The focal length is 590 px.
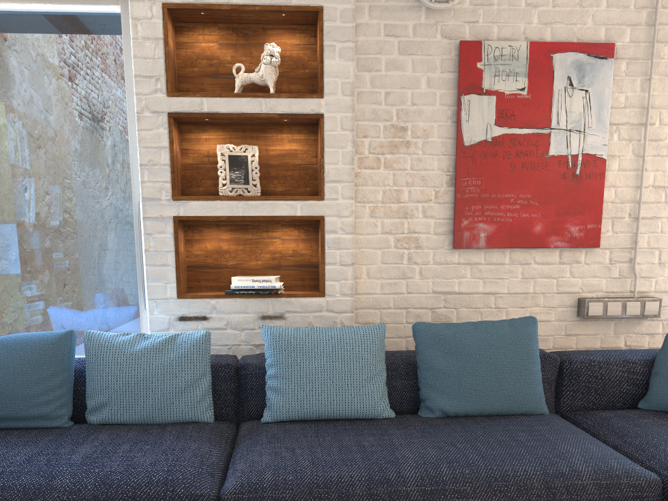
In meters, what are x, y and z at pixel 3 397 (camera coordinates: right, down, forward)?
(-1.29, 0.57, 2.24)

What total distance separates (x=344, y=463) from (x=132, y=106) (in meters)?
1.98

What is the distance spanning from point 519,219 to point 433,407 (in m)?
1.13

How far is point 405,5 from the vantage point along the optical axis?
118 inches

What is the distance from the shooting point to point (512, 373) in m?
2.41

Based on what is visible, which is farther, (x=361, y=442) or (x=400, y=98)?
(x=400, y=98)

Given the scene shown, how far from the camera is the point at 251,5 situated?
277 centimetres

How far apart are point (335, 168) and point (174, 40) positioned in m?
0.93

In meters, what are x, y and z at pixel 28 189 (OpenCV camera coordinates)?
(-1.47, -0.29, 2.95)

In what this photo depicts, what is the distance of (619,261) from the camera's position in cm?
308

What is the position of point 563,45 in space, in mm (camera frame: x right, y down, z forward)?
(1076, -943, 3018)

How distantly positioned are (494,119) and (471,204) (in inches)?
16.0

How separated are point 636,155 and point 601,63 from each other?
47cm

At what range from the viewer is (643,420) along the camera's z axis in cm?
233

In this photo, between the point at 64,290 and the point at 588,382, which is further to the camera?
the point at 64,290

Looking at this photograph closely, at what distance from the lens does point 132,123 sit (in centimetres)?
293

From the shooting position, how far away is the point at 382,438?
2.09m

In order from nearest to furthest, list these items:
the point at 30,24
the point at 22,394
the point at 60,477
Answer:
1. the point at 60,477
2. the point at 22,394
3. the point at 30,24

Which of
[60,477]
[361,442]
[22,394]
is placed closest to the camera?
[60,477]

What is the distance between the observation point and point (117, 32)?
9.81 feet

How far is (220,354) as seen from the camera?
2755 millimetres

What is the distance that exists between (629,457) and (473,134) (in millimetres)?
1632

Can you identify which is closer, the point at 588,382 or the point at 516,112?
the point at 588,382
